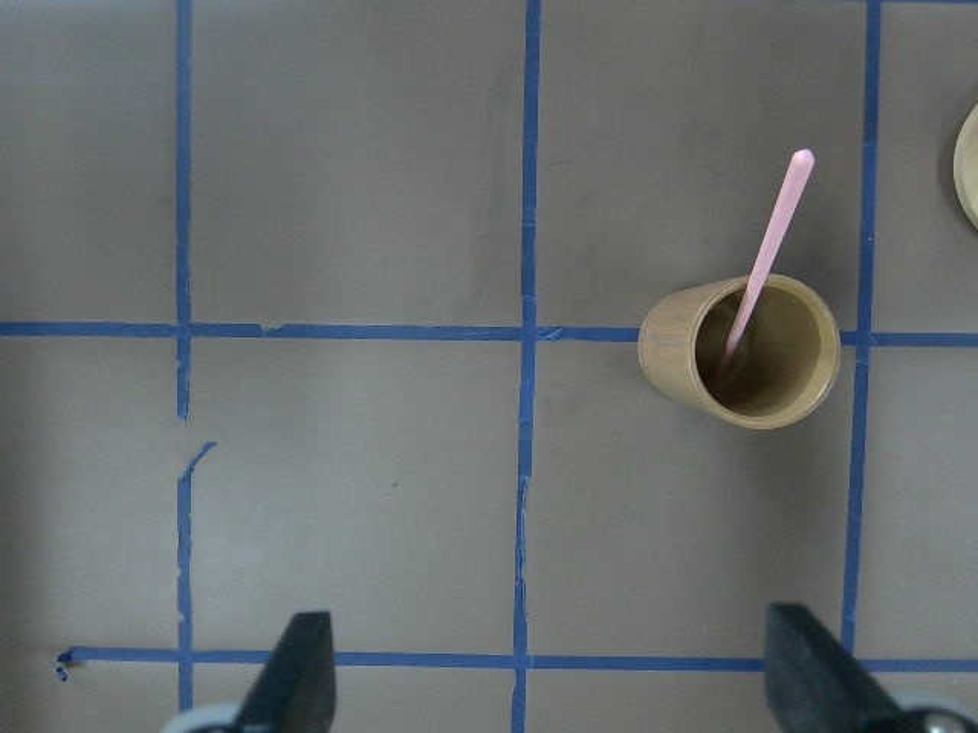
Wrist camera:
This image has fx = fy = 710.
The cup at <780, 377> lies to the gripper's right.
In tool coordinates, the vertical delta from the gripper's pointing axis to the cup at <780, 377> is 0.8 inches up.
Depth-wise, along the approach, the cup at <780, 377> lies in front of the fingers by 10.8 inches.
